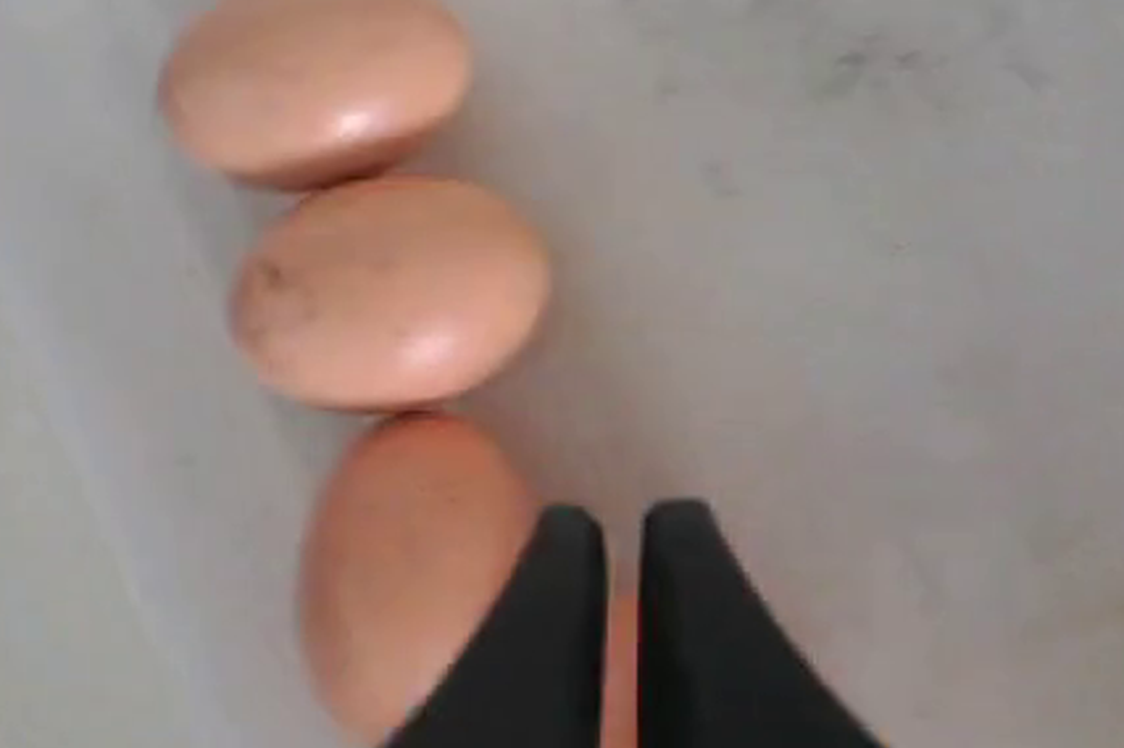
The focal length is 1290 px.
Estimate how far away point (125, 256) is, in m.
0.274
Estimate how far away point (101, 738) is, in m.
0.262
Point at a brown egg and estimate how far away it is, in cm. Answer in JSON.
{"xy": [317, 75], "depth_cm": 23.1}
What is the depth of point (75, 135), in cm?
27.9
